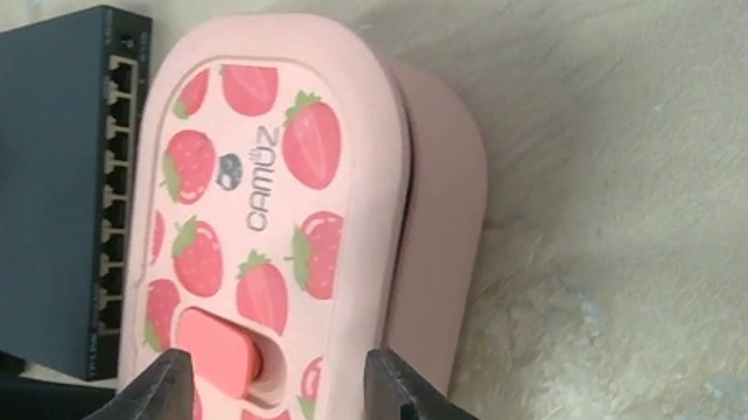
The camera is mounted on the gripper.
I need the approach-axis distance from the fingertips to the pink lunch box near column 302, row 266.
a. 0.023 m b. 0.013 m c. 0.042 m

c

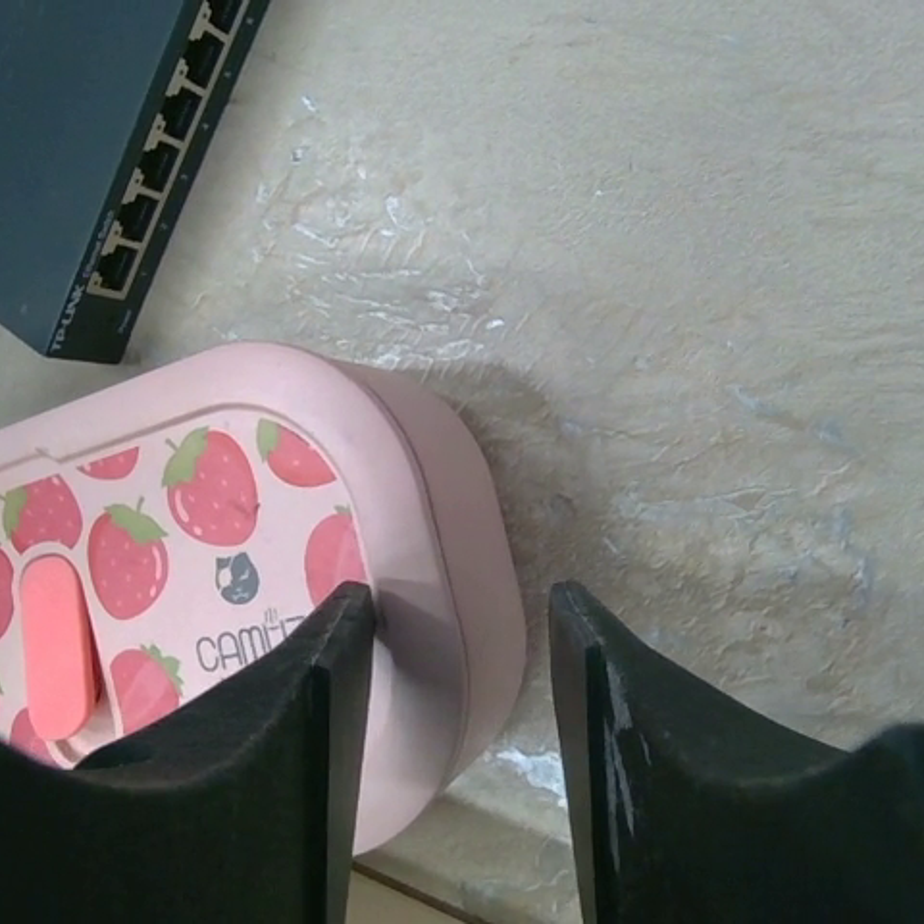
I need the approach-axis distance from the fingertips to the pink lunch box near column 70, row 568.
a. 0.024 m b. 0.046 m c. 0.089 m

a

